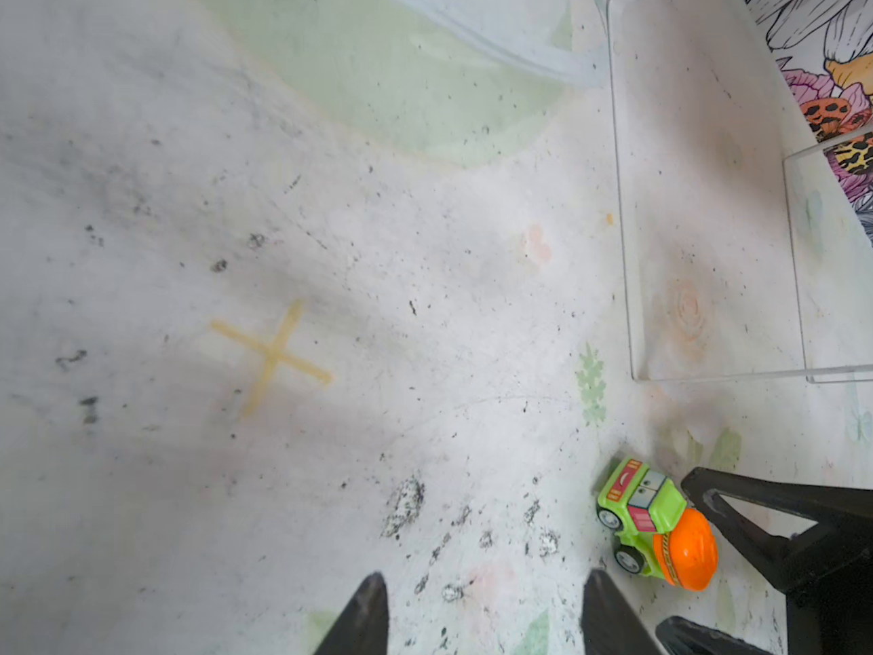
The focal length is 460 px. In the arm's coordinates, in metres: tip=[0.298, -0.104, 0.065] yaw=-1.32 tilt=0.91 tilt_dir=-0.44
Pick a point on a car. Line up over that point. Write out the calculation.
Car: at (665, 549)
Spot straight below the gripper: (365, 553)
Error right in the image ~ 0.120 m
Error up in the image ~ -0.012 m
Image right, in the arm's axes = (cos(yaw), sin(yaw)) = (cos(-1.32), sin(-1.32)) = (0.248, -0.969)
Image up, in the arm's axes = (-sin(yaw), cos(yaw)) = (0.969, 0.248)
Move = error right * image right + error up * image up = 0.120 * (0.248, -0.969) + (-0.012) * (0.969, 0.248) = (0.018, -0.119) m
Goal = tip + move = (0.298, -0.104) + (0.018, -0.119) = (0.316, -0.223) m
Length of the move = sqrt(0.018**2 + (-0.119)**2) = 0.120 m
Lined up before moving (within 0.02 m)? 0.120 >= 0.02, so no
